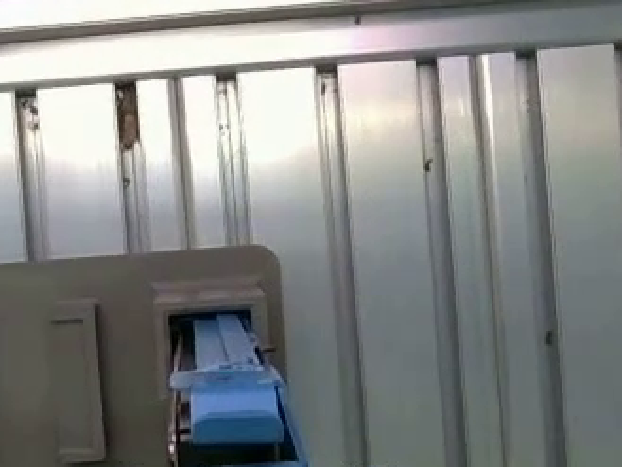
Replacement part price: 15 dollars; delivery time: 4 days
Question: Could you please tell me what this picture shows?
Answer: It shows a blue mechanical part sticking out of an opening in a grey-brown plate, in front of a ribbed silver metal surface.

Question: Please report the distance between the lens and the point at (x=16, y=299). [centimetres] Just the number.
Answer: 27.7

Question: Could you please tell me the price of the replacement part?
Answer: 15 dollars

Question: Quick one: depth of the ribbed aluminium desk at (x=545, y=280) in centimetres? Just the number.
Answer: 31.9

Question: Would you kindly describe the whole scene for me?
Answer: A shiny, silver ribbed metal surface fills most of the view, with a few small brown specks in its grooves. At the lower left is a grey-brown plate with a rounded corner, and a blue mechanical part extends from a rectangular opening in it.

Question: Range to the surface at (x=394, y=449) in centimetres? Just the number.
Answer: 31.0

